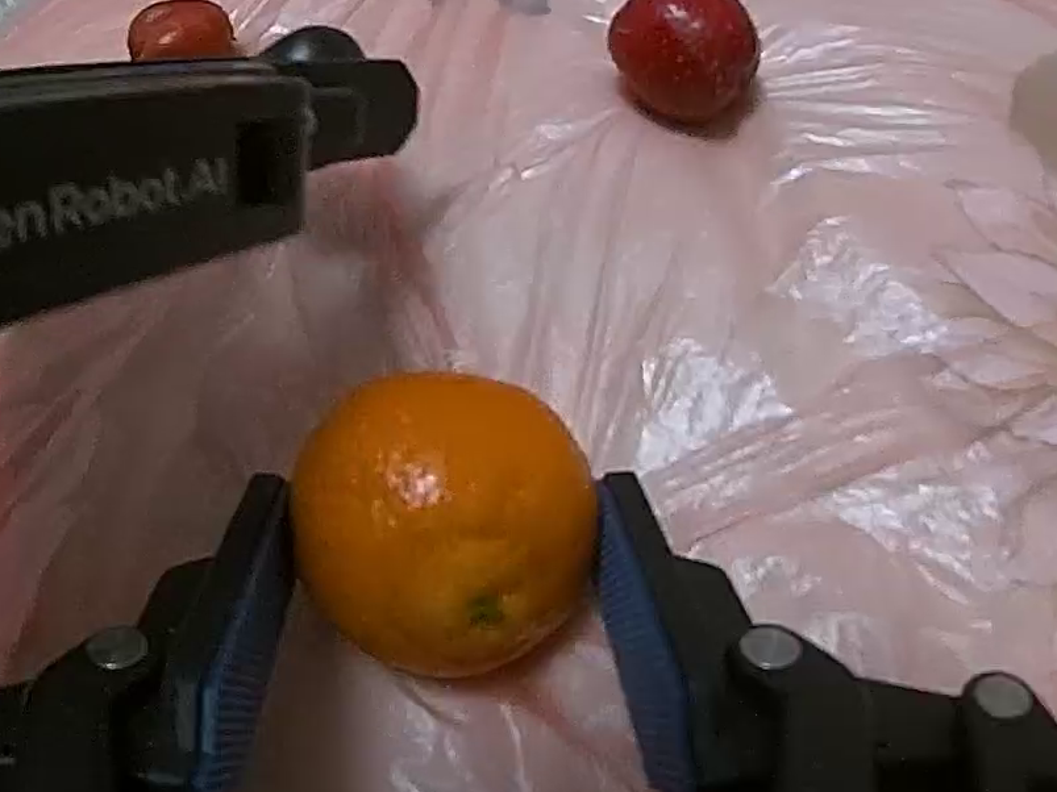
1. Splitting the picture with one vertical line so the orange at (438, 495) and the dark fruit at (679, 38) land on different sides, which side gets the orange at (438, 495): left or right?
left
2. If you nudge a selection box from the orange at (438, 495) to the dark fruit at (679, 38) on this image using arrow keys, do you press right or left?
right
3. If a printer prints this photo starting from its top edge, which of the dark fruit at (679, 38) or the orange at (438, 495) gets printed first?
the dark fruit
